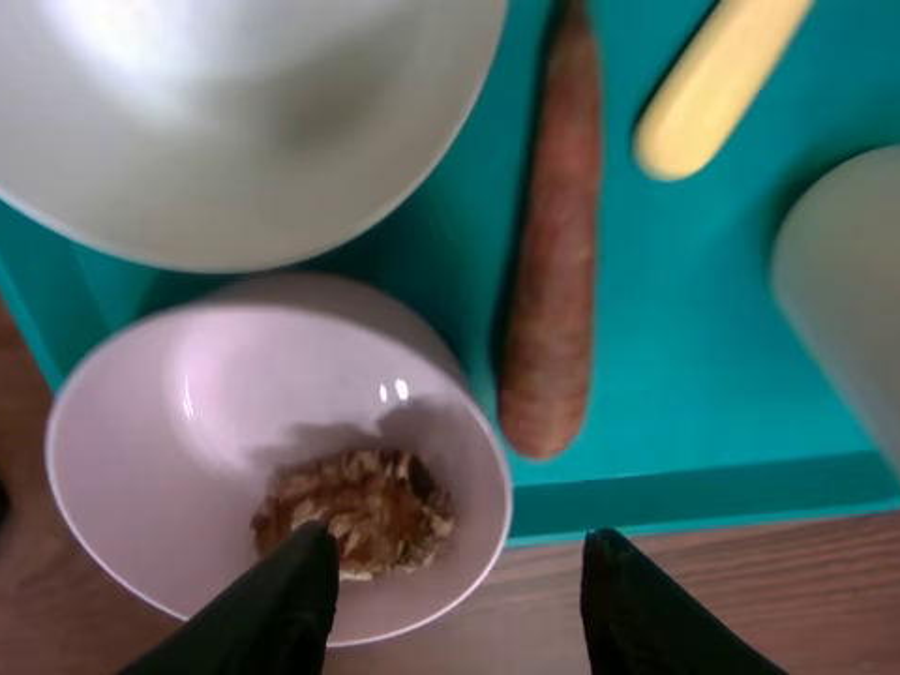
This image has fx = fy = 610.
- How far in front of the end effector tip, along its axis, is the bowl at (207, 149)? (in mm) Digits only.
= 78
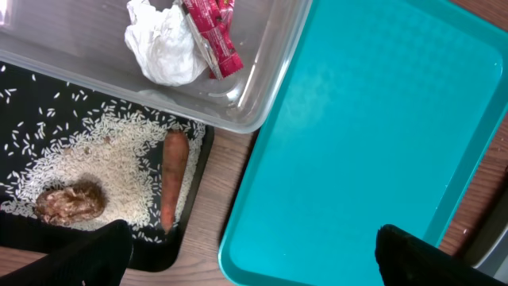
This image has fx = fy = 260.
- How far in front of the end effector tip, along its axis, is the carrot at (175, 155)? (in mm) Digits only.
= 170
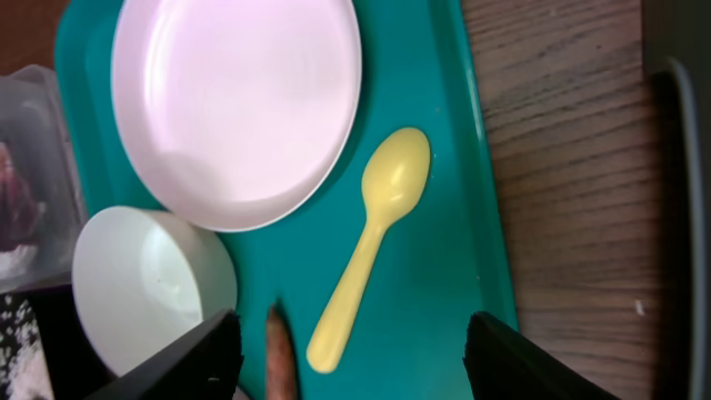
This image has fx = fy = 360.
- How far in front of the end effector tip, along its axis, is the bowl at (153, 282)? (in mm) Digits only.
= 141
